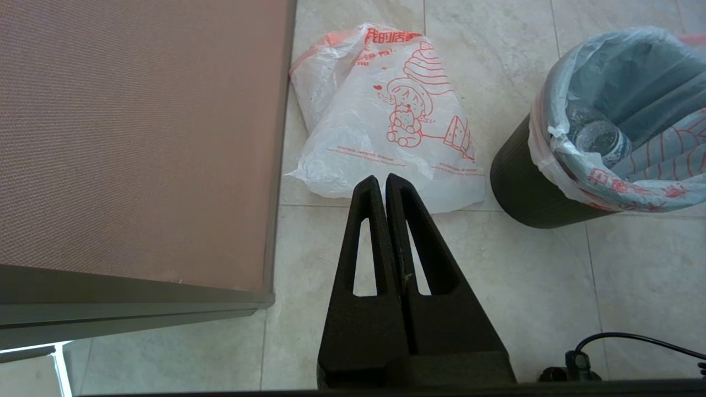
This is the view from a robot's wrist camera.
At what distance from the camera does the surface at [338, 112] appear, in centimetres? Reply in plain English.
58.3 centimeters, roughly.
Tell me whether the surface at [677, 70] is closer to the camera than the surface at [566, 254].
yes
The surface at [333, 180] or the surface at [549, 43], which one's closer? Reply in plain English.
The surface at [333, 180] is in front.
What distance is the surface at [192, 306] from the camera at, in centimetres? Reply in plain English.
Its depth is about 32.6 centimeters.
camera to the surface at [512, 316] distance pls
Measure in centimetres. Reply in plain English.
I'd say 66.3 centimeters.
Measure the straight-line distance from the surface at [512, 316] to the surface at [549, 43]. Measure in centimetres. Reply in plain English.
Best guess: 65.3 centimeters.
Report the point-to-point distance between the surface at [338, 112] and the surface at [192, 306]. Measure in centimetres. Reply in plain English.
Approximately 37.2 centimeters.
